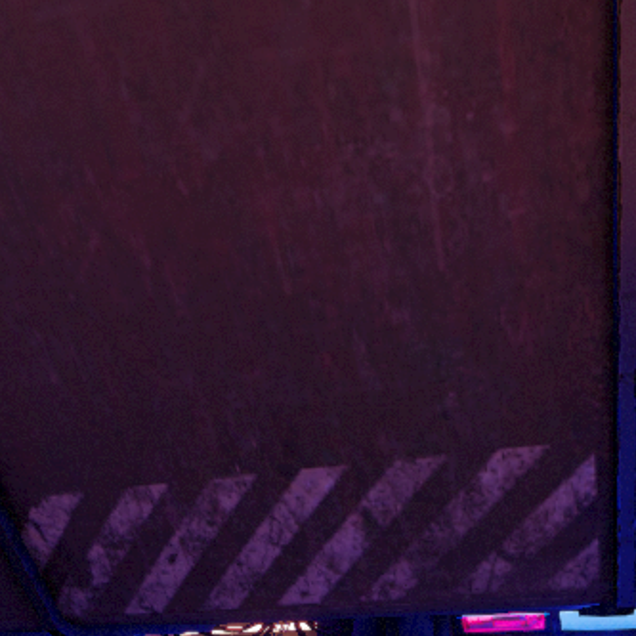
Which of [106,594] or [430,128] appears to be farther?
[106,594]

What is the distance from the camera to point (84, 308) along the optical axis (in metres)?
2.56

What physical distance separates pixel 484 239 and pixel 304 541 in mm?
1542

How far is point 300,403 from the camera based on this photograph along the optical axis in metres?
2.49

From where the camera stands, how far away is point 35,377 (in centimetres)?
272

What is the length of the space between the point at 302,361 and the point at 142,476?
97 centimetres

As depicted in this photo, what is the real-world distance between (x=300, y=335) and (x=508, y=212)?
879 millimetres

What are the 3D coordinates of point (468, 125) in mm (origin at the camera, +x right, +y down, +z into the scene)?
(497, -603, 2053)

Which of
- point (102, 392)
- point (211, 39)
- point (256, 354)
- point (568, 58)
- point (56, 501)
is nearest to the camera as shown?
point (568, 58)

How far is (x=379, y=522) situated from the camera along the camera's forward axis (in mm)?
2577

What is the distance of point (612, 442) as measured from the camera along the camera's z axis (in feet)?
7.35

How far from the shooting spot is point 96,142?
2.35 m

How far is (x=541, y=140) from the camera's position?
201cm

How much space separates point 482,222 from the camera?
2.12m

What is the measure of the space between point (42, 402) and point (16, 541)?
2.66ft

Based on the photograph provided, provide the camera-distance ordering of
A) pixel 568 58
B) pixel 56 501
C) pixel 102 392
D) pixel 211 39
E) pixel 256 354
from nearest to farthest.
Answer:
pixel 568 58, pixel 211 39, pixel 256 354, pixel 102 392, pixel 56 501

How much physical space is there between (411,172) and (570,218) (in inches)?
21.8

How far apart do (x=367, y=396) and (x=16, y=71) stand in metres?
1.62

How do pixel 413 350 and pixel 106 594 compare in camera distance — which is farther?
pixel 106 594

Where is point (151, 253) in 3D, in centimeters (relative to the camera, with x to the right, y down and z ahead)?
(-60, -22, 243)

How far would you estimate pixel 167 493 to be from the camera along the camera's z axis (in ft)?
9.08

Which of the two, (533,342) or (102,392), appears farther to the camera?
(102,392)

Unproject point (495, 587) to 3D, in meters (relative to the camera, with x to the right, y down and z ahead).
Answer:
(0.81, 1.23, 2.55)
